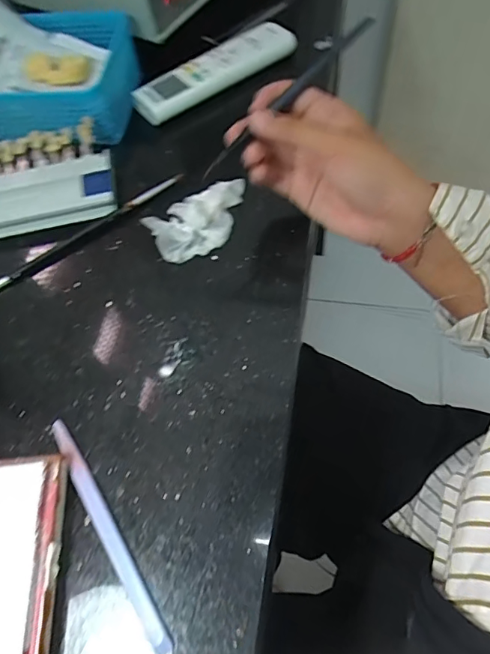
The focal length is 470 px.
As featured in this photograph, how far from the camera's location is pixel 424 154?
4.078 ft

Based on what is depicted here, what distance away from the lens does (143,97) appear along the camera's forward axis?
1.491 ft

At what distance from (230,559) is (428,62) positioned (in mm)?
992

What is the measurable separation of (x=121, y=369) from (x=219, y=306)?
3.08 inches

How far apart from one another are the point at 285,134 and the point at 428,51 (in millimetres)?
810

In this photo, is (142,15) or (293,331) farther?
(142,15)

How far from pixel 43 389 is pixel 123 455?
2.89 inches

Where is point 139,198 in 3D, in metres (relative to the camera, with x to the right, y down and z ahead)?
(-0.084, -0.103, 0.377)

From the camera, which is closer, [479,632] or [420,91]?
[479,632]

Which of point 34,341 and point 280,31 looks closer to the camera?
point 34,341

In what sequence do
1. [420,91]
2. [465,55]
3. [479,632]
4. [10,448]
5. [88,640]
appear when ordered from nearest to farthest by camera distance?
[479,632] → [88,640] → [10,448] → [465,55] → [420,91]

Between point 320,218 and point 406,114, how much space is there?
93.9 cm

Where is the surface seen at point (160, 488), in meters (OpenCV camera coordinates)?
(-0.048, 0.092, 0.270)

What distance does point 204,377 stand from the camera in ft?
0.99

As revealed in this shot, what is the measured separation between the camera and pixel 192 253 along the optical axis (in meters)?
0.35

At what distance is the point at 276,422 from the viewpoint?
0.929 ft

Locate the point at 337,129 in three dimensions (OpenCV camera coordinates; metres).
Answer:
(0.058, -0.123, 0.295)

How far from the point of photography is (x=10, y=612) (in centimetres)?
23.1

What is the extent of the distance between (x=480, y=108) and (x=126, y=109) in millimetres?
898

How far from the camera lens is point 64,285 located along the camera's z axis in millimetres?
345

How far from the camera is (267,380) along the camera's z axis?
29.7cm

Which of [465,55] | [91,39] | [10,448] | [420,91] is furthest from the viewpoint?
[420,91]

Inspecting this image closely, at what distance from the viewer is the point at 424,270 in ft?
1.08
